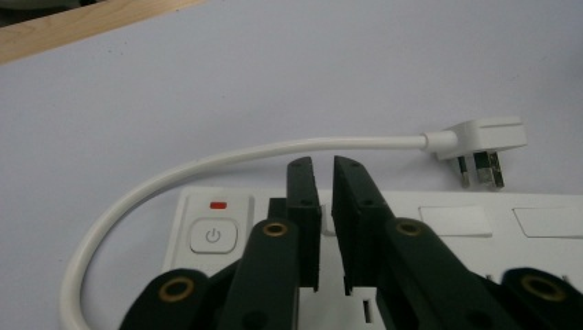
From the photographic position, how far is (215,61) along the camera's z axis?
22.5 centimetres

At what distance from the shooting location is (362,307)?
4.22 inches

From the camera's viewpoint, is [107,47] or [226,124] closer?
[226,124]

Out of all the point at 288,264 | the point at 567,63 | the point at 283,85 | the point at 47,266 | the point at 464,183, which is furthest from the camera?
the point at 567,63

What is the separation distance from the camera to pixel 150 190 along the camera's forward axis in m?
0.153

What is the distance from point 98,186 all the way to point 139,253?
1.91 inches

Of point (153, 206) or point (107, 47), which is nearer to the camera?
point (153, 206)

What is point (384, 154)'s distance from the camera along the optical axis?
182 millimetres

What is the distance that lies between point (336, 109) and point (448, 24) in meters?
0.167

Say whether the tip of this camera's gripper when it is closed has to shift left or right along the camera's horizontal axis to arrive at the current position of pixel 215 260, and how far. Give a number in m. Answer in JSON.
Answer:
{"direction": "left", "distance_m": 0.038}

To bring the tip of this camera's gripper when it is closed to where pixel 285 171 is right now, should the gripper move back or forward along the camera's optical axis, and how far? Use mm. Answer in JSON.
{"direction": "forward", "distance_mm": 58}

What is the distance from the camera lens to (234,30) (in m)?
0.250

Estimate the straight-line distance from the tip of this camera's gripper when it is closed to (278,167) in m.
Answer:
0.063

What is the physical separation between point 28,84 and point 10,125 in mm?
38

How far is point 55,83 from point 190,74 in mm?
90

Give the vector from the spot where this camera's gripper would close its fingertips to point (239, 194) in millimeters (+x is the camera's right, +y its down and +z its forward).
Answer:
(-32, 5, 17)

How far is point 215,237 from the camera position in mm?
116

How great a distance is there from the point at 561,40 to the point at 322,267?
0.319 meters

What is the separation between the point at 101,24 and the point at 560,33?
431mm

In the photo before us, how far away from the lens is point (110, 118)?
18.6cm

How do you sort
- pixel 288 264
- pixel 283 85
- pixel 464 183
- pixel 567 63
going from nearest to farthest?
pixel 288 264 → pixel 464 183 → pixel 283 85 → pixel 567 63

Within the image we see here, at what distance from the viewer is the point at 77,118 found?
185 millimetres

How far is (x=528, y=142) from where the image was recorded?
7.61 inches

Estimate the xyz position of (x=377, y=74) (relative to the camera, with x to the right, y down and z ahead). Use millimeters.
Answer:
(65, -68, 226)

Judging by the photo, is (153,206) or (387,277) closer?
(387,277)

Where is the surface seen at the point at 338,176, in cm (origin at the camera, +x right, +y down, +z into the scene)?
(1.5, 0.4, 9.7)

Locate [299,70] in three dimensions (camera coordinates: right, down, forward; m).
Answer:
(0.005, -0.071, 0.224)
